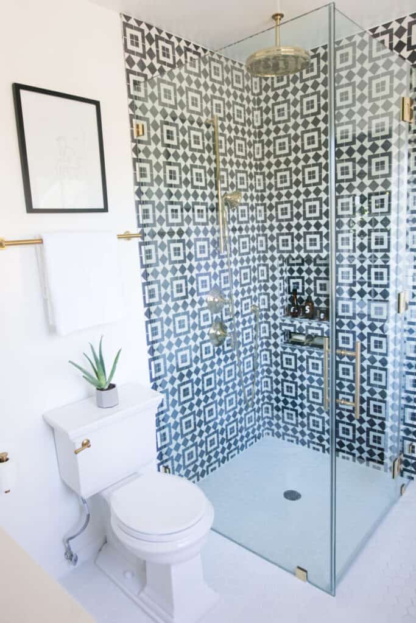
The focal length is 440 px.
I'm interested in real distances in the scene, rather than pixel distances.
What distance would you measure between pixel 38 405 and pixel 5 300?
1.61 ft

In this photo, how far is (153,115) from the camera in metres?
2.24

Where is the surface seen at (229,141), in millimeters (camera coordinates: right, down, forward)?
(102, -815, 2111)

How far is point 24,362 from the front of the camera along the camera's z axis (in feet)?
6.21

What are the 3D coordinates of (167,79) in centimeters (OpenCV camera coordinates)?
(-20, -115, 219)

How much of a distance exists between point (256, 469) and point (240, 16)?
2338 millimetres

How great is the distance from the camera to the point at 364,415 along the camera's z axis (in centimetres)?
214

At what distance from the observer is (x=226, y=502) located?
2.38 metres

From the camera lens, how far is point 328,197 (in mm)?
1757

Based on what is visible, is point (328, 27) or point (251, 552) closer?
point (328, 27)

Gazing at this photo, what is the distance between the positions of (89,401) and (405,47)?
2.48 meters

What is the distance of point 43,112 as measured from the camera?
1870 mm

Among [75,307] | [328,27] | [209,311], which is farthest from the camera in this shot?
[209,311]

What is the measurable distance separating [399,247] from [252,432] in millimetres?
1229

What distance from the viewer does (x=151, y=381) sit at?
2.45 m

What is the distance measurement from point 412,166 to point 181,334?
60.0 inches

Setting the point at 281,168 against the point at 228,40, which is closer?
the point at 281,168

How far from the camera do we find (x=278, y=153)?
76.5 inches

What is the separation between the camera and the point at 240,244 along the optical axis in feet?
7.06

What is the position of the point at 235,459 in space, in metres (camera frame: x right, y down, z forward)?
(0.15, 0.83, 2.46)

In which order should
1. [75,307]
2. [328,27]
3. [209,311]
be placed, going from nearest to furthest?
[328,27] < [75,307] < [209,311]

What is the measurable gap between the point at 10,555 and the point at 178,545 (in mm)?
757

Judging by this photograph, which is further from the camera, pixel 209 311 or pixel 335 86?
pixel 209 311
